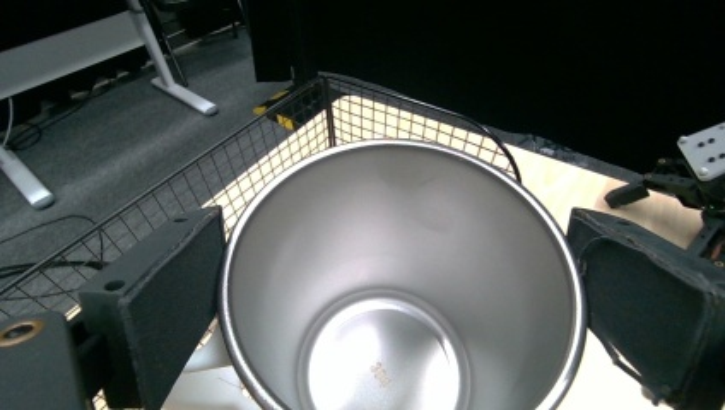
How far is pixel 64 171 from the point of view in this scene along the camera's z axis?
4.922 ft

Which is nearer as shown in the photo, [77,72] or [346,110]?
[346,110]

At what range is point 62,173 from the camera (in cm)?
148.9

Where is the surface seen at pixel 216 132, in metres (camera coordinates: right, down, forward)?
(-0.657, -0.328, 1.661)

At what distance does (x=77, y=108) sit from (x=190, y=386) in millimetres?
2093

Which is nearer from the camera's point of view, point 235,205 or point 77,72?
point 235,205

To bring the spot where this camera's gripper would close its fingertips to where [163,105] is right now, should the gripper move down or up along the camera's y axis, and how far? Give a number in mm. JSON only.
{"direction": "up", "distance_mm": 507}

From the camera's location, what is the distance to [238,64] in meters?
2.13

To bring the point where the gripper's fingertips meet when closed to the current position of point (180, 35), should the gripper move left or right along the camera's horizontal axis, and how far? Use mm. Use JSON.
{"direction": "left", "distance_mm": 1111}

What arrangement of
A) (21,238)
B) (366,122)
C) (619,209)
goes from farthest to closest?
(21,238) → (366,122) → (619,209)

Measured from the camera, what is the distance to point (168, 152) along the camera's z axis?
1564 millimetres

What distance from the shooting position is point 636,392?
302 mm

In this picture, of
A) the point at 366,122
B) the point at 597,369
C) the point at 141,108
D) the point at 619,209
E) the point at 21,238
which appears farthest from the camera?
the point at 141,108

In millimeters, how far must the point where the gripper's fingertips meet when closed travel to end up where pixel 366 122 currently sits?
494

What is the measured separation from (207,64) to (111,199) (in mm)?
1103

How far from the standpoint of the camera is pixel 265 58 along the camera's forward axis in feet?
5.08

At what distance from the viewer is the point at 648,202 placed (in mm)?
445

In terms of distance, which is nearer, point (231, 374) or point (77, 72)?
point (231, 374)

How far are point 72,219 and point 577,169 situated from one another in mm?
1560

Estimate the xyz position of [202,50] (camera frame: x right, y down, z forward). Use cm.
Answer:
(-98.9, -95.9, 227.9)

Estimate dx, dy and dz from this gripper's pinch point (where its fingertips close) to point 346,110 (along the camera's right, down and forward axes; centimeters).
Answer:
(-3.7, -16.4, 49.5)

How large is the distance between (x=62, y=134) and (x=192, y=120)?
586mm

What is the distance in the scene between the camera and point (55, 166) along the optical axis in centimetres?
152.6

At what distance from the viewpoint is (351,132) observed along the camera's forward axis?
56.9 centimetres

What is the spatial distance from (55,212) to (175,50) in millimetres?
1325

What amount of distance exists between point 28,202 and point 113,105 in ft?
2.23

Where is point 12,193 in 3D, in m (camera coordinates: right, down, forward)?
(-1.341, -0.044, 1.413)
